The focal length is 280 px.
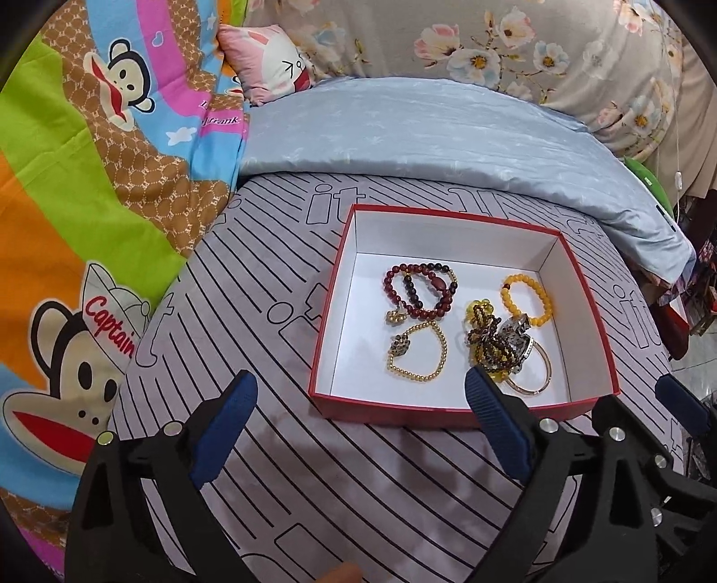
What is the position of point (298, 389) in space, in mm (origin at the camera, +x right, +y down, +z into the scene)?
(-50, 80, 213)

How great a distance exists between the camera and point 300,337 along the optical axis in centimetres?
24.3

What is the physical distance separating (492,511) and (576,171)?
0.683 m

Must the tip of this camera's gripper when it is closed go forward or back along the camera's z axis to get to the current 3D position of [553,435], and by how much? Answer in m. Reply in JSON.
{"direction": "back", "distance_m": 0.071}

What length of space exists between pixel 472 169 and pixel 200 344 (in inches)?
17.50

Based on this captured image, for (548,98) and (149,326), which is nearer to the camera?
(149,326)

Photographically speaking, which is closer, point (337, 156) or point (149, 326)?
point (149, 326)

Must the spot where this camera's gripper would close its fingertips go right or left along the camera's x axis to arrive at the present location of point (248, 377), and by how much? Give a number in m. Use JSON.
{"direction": "left", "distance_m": 0.043}

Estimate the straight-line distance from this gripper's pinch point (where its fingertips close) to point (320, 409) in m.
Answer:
0.070

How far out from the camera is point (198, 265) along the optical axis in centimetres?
30.3

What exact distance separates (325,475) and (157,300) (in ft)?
0.893

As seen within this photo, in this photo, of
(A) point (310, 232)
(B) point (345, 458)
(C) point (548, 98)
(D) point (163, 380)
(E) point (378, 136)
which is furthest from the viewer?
(C) point (548, 98)

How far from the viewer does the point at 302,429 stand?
0.630 ft

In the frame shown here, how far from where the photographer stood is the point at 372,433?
191 mm

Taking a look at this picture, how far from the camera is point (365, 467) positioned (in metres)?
0.174

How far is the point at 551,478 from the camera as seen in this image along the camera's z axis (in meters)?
0.044

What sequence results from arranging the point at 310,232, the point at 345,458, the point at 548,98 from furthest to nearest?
the point at 548,98, the point at 310,232, the point at 345,458

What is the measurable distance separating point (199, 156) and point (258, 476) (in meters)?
0.504

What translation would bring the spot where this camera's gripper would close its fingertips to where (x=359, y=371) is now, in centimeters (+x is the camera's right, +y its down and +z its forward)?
(0.1, 3.2, 9.2)

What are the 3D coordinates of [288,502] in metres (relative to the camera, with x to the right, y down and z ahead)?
(-0.051, 0.154, 0.154)

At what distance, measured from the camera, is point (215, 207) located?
1.289 ft

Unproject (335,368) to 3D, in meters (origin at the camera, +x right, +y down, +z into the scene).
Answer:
(-0.019, 0.065, 0.225)

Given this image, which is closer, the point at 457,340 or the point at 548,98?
the point at 457,340

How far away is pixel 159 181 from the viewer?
32.0 centimetres

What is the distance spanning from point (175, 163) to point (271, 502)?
0.480 meters

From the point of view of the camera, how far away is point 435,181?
0.414 metres

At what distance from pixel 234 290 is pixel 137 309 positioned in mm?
125
